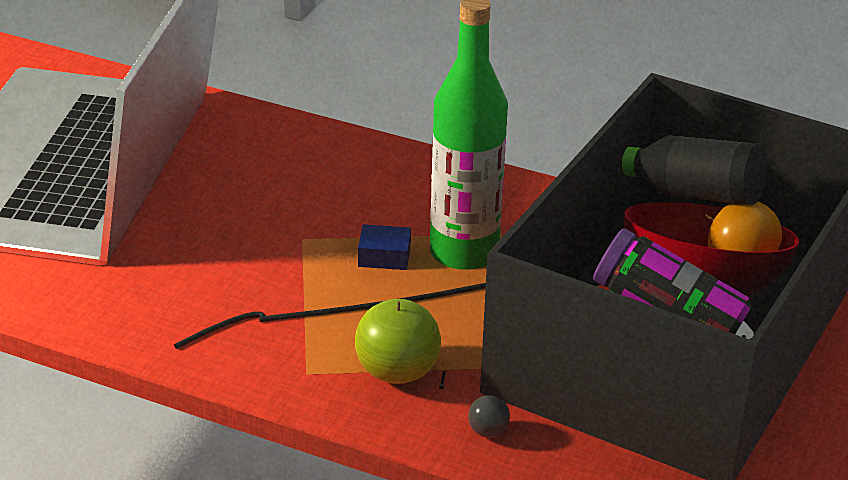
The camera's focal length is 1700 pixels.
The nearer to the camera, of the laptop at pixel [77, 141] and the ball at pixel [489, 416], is the ball.
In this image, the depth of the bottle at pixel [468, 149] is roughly 5.7 ft.
